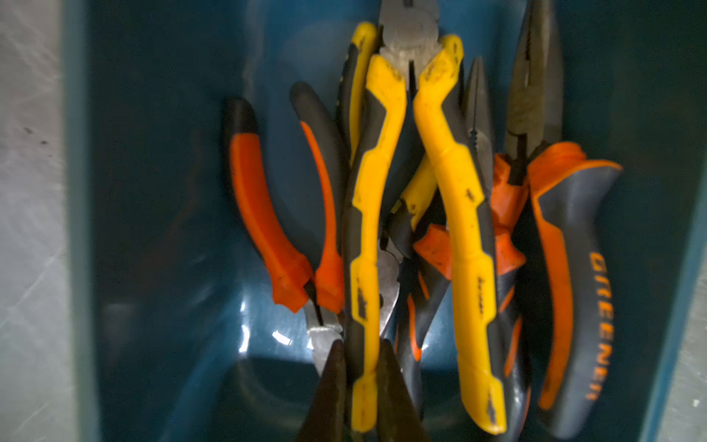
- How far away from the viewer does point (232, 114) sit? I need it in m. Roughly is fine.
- 0.10 m
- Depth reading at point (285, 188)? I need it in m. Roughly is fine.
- 0.12 m
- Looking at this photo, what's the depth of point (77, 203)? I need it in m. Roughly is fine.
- 0.06 m
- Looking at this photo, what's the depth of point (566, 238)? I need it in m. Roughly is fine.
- 0.07 m
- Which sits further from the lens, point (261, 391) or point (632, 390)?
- point (261, 391)
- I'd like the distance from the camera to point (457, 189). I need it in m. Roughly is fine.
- 0.08 m
